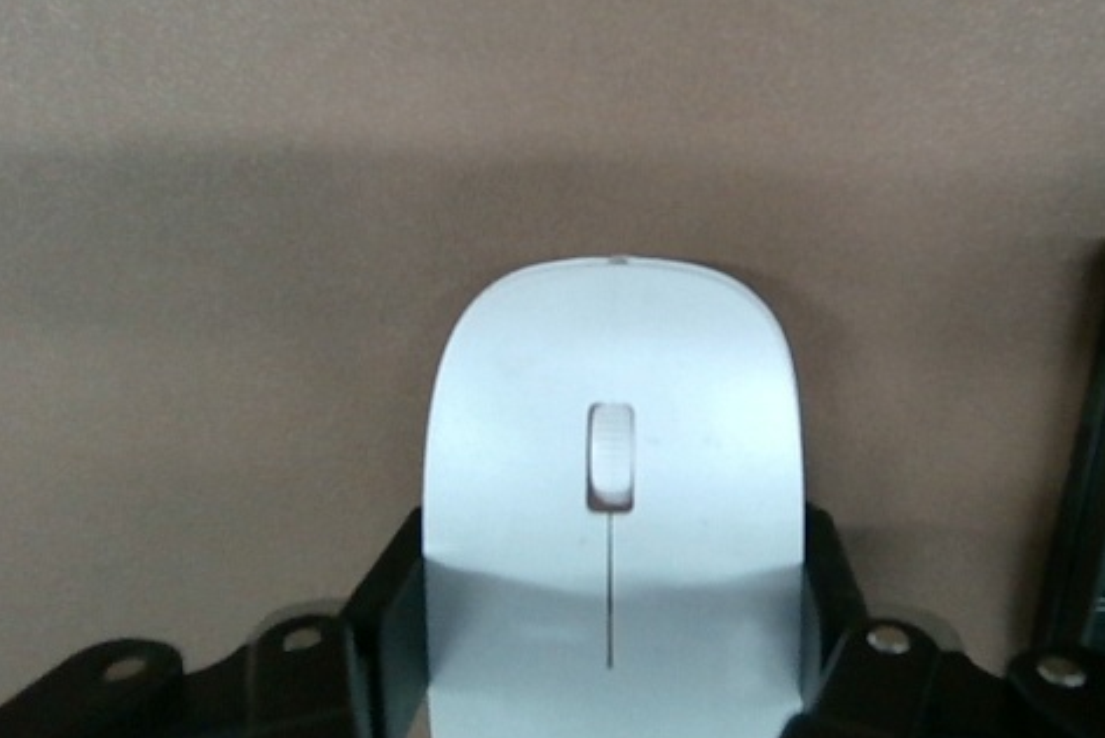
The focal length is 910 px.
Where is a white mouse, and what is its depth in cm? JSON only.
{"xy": [614, 469], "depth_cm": 13.4}
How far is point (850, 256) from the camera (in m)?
0.143
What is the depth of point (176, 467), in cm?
15.2
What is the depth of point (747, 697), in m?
0.135
